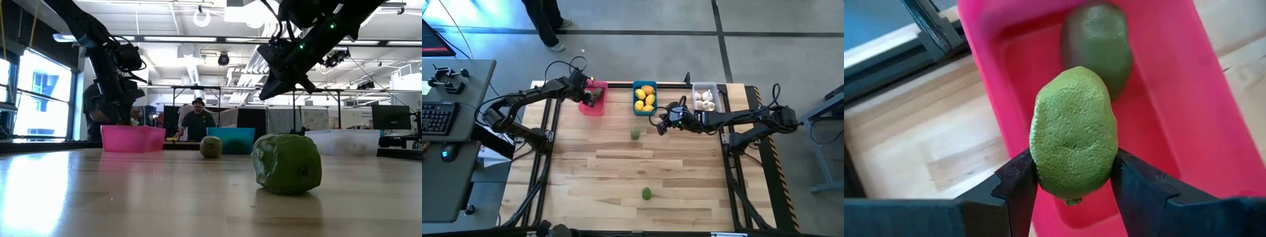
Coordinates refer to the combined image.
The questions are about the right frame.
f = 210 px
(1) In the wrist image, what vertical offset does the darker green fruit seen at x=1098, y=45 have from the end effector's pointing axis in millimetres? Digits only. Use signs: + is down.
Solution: -54
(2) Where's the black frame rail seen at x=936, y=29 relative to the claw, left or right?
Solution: left
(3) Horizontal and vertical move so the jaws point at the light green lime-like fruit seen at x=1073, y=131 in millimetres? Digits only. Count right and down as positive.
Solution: (-3, -21)
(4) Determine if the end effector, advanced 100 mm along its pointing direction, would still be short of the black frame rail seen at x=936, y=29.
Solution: No
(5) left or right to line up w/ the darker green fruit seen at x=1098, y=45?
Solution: right
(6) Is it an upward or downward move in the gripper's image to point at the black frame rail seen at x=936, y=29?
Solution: up
